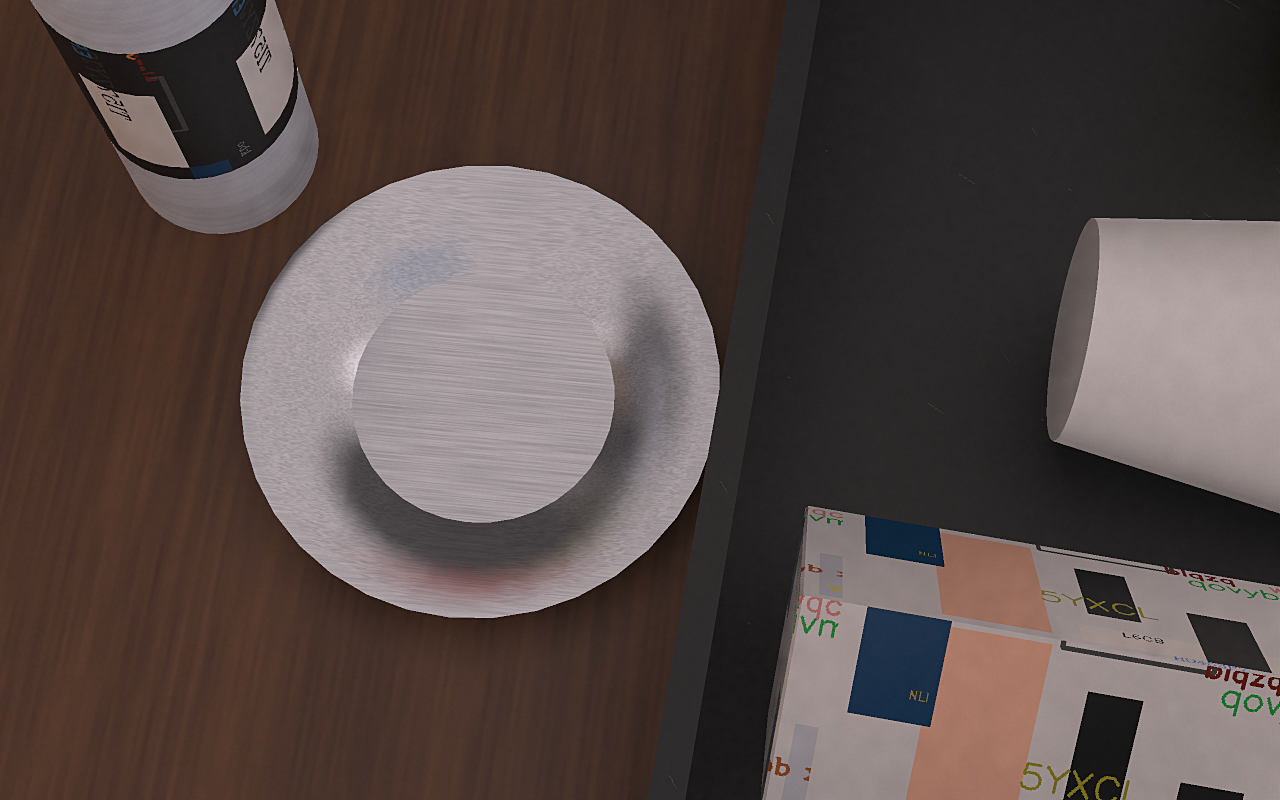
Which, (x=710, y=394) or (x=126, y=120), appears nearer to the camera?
(x=126, y=120)

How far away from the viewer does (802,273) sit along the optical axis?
1.989 feet

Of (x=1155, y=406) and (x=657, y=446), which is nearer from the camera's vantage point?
(x=1155, y=406)

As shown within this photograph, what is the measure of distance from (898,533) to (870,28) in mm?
186

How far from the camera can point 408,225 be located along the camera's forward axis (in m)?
0.601

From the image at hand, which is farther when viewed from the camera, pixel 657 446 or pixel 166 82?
pixel 657 446

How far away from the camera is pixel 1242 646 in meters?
0.489

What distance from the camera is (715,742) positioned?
0.560 m

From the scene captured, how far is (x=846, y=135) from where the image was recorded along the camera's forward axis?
622 millimetres

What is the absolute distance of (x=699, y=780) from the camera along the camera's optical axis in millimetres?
556

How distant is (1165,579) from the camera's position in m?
0.529

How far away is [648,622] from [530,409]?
0.242ft

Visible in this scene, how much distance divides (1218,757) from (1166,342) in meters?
0.109

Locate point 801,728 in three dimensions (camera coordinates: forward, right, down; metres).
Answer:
(0.489, 0.040, 0.082)

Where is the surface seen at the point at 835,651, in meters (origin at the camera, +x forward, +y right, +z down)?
(0.482, 0.048, 0.062)

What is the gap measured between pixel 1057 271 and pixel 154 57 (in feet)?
0.911

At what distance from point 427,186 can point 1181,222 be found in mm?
224

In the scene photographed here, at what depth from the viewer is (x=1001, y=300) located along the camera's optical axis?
0.604 metres

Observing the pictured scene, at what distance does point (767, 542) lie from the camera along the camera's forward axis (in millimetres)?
579

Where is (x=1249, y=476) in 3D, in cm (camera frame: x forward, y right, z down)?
(52.8, 16.4, 2.1)

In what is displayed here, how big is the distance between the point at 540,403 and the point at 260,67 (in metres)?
0.129
